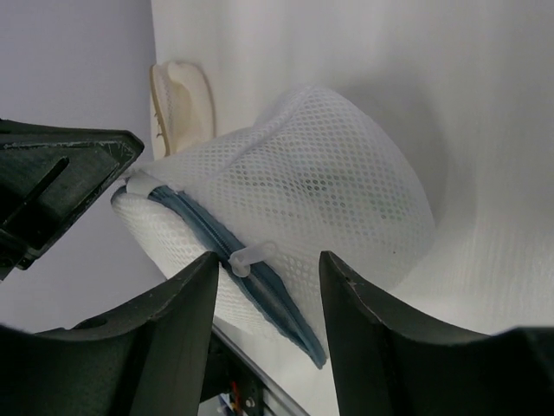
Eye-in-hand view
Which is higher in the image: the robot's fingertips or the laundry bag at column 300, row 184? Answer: The laundry bag at column 300, row 184
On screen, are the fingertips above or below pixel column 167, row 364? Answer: Above
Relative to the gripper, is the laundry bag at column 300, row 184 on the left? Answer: No
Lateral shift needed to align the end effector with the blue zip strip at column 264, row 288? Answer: Left 0.2 cm
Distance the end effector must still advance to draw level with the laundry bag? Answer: Approximately 4.6 cm
